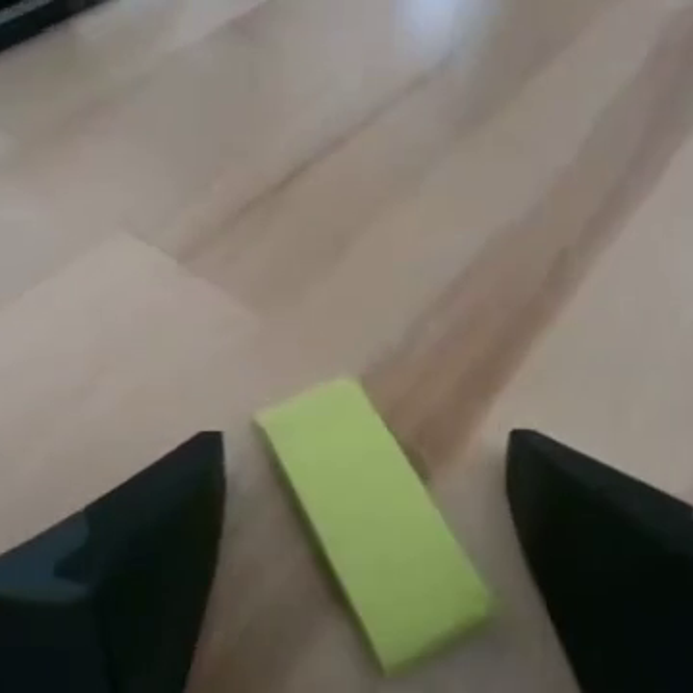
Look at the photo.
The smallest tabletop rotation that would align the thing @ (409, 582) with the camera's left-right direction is 62°.
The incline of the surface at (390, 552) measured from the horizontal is 1°.
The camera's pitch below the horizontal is 56°.
